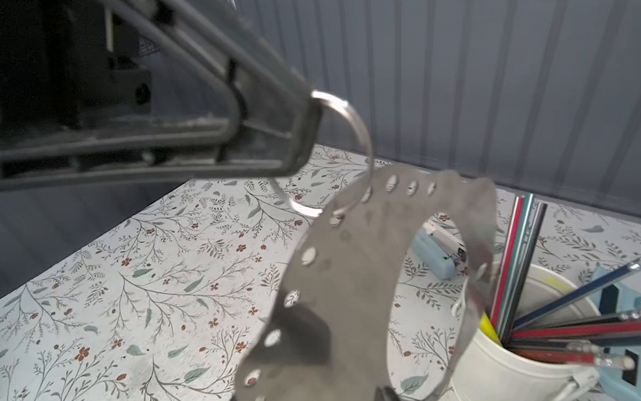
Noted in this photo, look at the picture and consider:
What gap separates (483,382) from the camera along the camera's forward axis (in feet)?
0.861

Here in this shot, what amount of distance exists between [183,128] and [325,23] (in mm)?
667

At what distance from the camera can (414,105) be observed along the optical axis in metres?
0.618

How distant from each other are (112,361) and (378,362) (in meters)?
0.438

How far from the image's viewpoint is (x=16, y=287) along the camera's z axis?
0.587 metres

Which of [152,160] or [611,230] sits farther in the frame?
[611,230]

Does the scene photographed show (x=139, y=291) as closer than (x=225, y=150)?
No

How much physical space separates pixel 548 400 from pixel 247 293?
1.159 ft

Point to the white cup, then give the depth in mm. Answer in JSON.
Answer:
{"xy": [512, 389], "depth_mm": 243}

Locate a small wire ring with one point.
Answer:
(356,125)

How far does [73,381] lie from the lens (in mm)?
382

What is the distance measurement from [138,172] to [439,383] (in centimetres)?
33.8

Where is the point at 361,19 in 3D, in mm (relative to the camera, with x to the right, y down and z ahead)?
(73, -304, 602)

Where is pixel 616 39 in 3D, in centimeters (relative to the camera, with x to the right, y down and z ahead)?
(36.0, -18.2, 40.9)

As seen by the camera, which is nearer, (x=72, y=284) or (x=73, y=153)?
(x=73, y=153)

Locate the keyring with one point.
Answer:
[335,298]

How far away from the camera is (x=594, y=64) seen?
1.416ft

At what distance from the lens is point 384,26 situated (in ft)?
1.910

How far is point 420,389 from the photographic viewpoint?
0.320 m

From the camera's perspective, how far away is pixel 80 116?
0.260 feet
